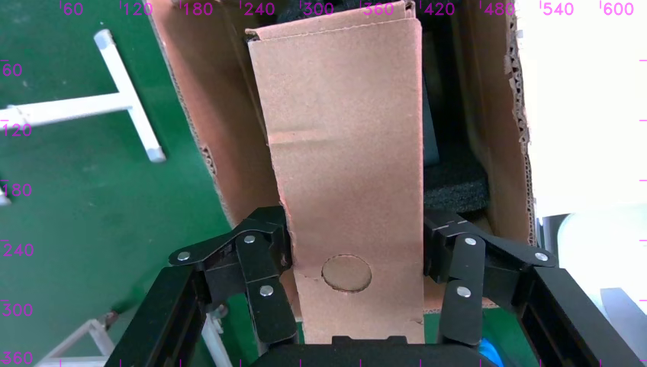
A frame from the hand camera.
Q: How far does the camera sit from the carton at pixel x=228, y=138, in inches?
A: 15.2
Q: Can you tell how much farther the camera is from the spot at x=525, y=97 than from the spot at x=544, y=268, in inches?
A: 5.8
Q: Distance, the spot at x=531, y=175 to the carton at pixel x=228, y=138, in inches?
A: 12.1
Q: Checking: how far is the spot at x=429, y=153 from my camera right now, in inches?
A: 20.8
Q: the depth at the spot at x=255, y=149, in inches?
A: 17.4
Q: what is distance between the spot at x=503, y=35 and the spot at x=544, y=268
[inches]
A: 9.0
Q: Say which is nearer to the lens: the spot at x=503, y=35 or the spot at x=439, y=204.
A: spot at x=503, y=35
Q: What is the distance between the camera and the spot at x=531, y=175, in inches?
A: 10.6
